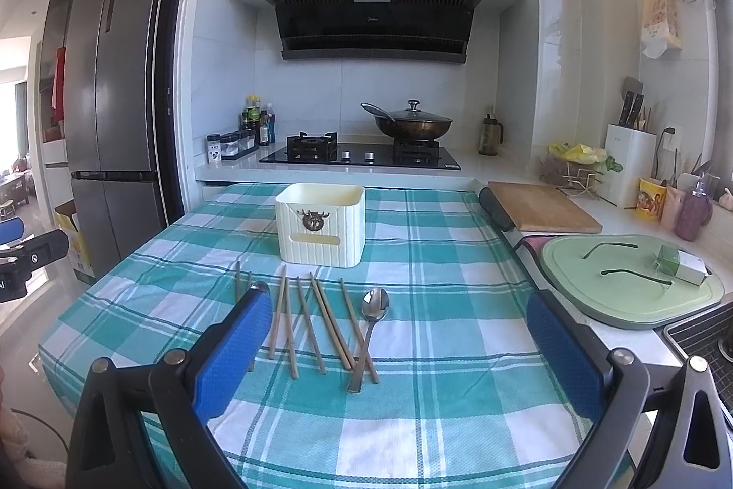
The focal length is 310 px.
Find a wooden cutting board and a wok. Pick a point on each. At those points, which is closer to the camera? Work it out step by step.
Wooden cutting board: at (536, 207), depth ≈ 69.1 cm
Wok: at (410, 123), depth ≈ 111.9 cm
Comparison: 69.1 < 111.9
Closer: wooden cutting board
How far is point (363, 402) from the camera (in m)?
0.290
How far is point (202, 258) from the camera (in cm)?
53.5
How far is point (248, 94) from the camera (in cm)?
138.0
